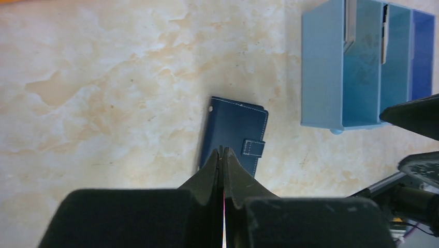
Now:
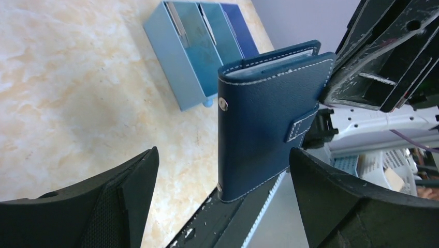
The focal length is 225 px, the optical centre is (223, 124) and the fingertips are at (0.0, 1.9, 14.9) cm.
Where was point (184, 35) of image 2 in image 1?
[349, 42]
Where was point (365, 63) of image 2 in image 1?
out of view
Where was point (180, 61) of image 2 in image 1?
[330, 71]
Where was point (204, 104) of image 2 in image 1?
[331, 130]
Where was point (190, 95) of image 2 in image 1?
[322, 112]
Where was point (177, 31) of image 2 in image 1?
[345, 35]
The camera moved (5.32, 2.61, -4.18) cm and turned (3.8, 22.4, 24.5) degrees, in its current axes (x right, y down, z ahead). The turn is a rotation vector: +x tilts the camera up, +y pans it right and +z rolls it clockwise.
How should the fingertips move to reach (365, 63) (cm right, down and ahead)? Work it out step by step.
Same point in image 1: out of view, so can't triangulate
Depth ≈ 15.0 cm
Right of the camera ≈ 9.7 cm
Down from the camera ≈ -4.1 cm
From the fingertips = (right, down, depth) - fingertips = (9.7, -4.1, 15.0) - (0.0, 1.9, 14.9) = (9.7, -6.0, 0.1) cm
If I closed now, would that point be between the fingertips? no
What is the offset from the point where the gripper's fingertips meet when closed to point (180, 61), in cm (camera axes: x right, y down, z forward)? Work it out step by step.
Same point in image 1: (330, 71)
Lens distortion: small
Without the rotation = (330, 71) rotated by (-3.8, -22.4, -24.5) degrees = (212, 72)
Parallax in x = 212 - 180 = 32 px
Pixels from centre = 212 - 223 = -11 px
Depth = (focal length * move right - pixels from centre * move ahead) / parallax = (225 * 5.32 - (-11) * (-4.18)) / 32 = (1197 - 45.98) / 32 = 1151.02 / 32 = 36.0 cm
Right of the camera = (x - centre x) * depth / focal length = (180 - 223) * 36.0 / 225 = -6.9 cm
Down from the camera = (y - centre y) * depth / focal length = (61 - 124) * 36.0 / 225 = -10.1 cm
From the fingertips = (right, down, depth) - fingertips = (-6.9, -10.1, 36.0) - (0.0, 1.9, 14.9) = (-6.9, -12.0, 21.1) cm
If I closed now, would that point be between the fingertips? no
